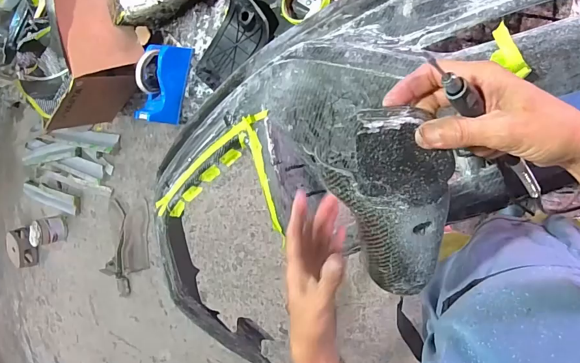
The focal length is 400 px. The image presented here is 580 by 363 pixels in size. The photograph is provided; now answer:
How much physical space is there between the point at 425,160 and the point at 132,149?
2001 mm

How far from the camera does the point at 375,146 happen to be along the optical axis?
27.1 cm

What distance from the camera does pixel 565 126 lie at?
21.4cm

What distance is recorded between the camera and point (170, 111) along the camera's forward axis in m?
0.80

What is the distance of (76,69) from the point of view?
667 millimetres

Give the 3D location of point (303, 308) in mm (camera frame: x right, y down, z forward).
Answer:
(11, 126, 386)

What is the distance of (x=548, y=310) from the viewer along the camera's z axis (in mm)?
291

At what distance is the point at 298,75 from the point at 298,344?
1.085ft

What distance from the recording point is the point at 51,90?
790 mm

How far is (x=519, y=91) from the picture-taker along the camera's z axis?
0.733 ft

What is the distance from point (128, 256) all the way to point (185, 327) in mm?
480

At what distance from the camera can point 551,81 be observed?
0.37 meters

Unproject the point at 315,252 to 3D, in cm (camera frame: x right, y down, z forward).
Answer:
(2.7, 7.7, 42.9)

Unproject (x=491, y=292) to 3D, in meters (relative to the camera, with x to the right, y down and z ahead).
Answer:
(0.205, 0.117, 0.365)

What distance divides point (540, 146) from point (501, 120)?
0.105 feet

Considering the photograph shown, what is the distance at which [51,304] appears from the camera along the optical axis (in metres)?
2.75

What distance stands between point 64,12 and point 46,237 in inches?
82.27
